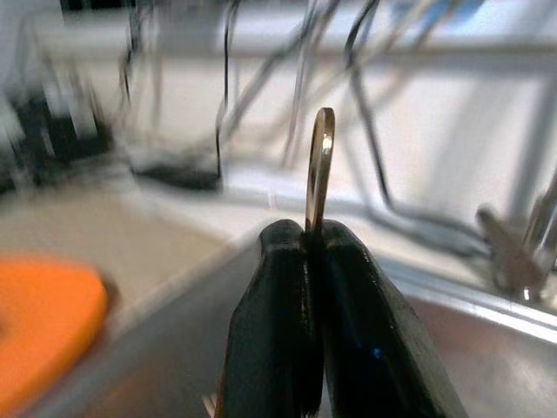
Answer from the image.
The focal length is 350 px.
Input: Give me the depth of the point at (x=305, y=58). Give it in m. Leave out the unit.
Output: 0.406
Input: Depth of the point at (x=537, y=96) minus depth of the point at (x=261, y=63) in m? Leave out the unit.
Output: -0.131
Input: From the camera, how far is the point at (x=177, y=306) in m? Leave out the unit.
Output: 0.309
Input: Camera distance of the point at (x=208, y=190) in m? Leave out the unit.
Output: 0.525
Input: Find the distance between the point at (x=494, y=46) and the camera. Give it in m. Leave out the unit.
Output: 0.312
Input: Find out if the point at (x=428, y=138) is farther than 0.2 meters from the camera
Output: Yes.
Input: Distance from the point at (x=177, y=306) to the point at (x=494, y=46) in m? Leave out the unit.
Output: 0.366
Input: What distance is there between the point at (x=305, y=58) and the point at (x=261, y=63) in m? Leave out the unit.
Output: 0.066
